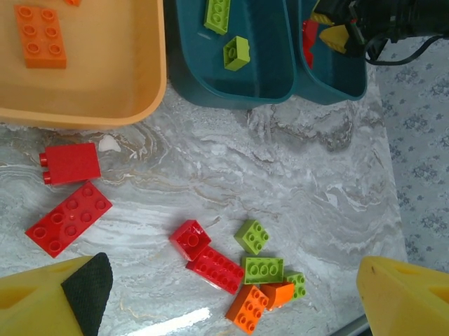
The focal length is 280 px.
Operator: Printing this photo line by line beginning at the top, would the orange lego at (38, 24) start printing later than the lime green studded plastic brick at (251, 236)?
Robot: no
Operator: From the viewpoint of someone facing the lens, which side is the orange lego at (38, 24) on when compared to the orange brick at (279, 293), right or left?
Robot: right
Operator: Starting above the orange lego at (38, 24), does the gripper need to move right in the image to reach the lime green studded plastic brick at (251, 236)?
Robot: yes
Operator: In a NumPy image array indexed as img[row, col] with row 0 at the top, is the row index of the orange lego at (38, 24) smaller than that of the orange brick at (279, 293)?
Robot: yes
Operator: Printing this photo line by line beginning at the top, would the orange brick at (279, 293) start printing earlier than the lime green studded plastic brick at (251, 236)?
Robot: no
